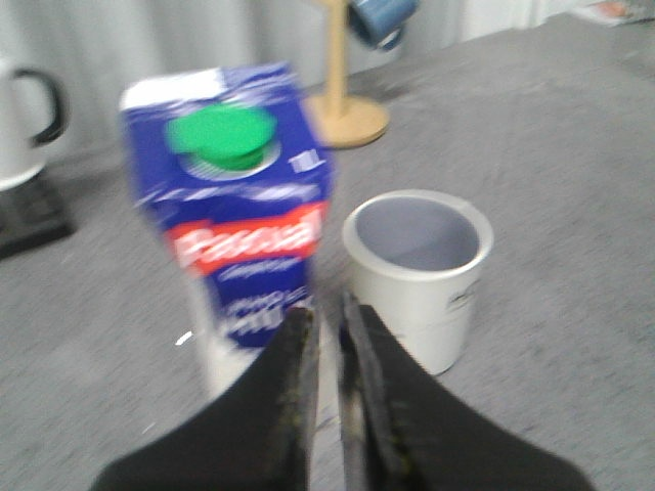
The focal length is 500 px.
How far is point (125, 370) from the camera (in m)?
0.33
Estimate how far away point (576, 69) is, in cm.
75.1
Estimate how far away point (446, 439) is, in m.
0.07
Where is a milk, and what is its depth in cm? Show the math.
Location: (241, 219)
Edges: (168, 242), (332, 179)
Size in pixels = √((332 − 168)² + (242 − 179)²) = 176 px
Actual size ≈ 6.2 cm
Distance = focal length × actual size / size in pixels = 500 × 6.2 / 176 = 17.6 cm
